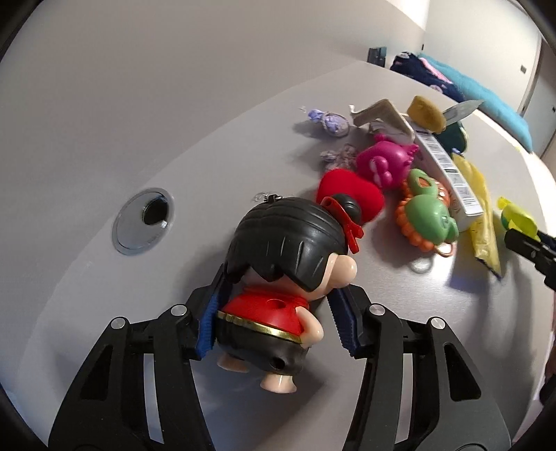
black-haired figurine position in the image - 278,274
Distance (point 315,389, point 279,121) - 0.24 metres.
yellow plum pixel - No yellow plum in view.
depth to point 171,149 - 0.18 metres.
